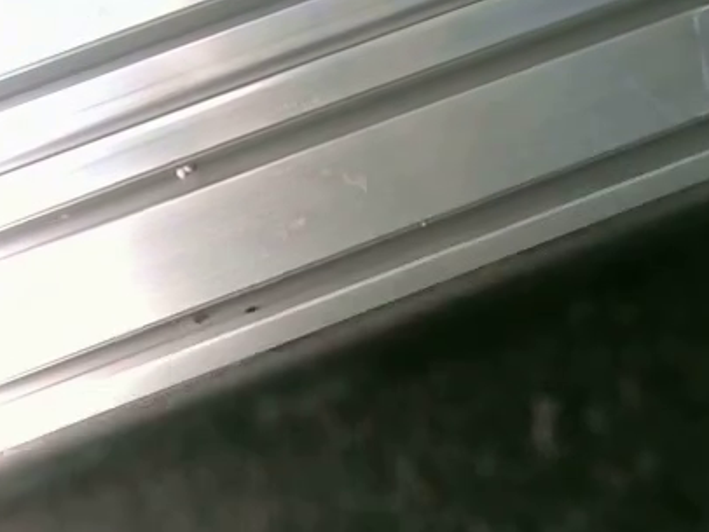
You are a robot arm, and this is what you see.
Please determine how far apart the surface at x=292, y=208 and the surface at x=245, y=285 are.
1.0 in
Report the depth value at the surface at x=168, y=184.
7.7 in
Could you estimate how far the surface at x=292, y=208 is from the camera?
7.8 in
